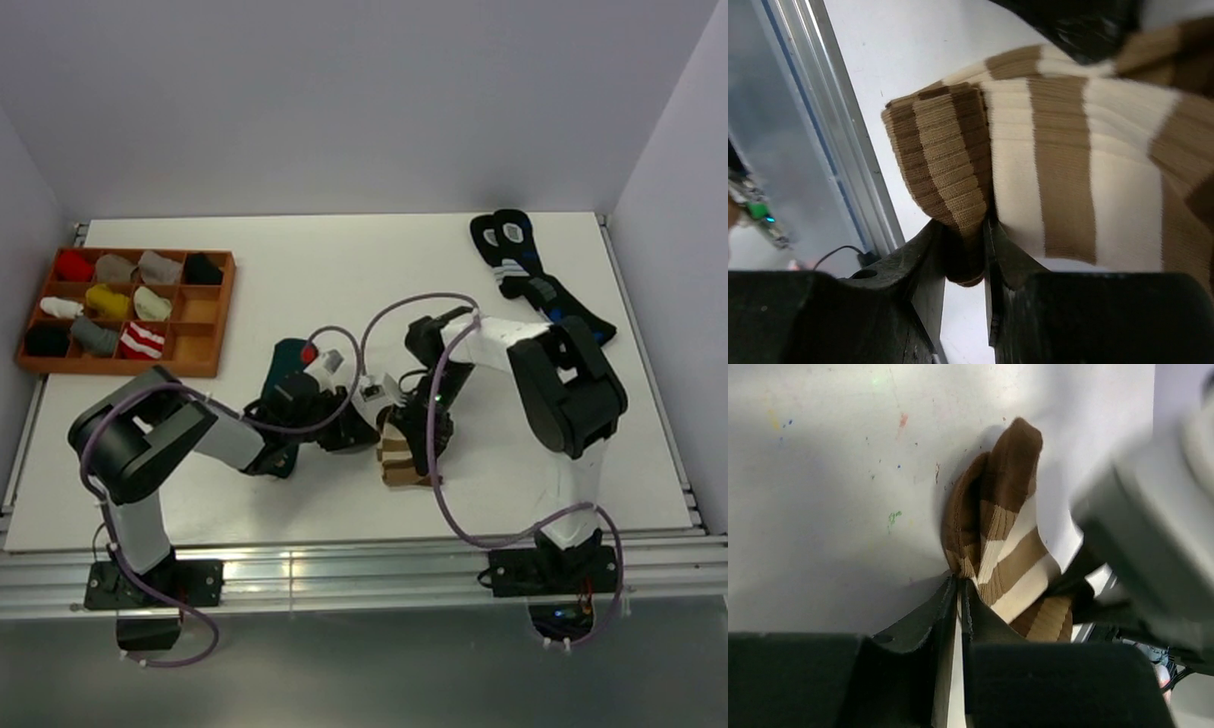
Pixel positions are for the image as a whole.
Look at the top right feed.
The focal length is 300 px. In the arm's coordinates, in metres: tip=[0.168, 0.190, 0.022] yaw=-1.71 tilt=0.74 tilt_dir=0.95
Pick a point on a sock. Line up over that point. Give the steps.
Sock: at (947, 152)
Where the gripper would land: (986, 202)
Gap right in the picture ≈ 0.003 m
Gap up in the picture ≈ 0.042 m
Picture right, in the arm's axes = (cos(yaw), sin(yaw)) = (cos(-1.71), sin(-1.71)) = (-0.139, -0.990)
Picture up, in the arm's axes = (-sin(yaw), cos(yaw)) = (0.990, -0.139)
Move = gap right × picture right + gap up × picture up = 0.003 × (-0.139, -0.990) + 0.042 × (0.990, -0.139) = (0.041, -0.009) m
Target = tip + move = (0.168, 0.190) + (0.041, -0.009) = (0.209, 0.181) m
Distance to move = √(0.041² + (-0.009)²) = 0.042 m
Lined up to begin with (within 0.02 m)? 0.042 ≥ 0.02, so no
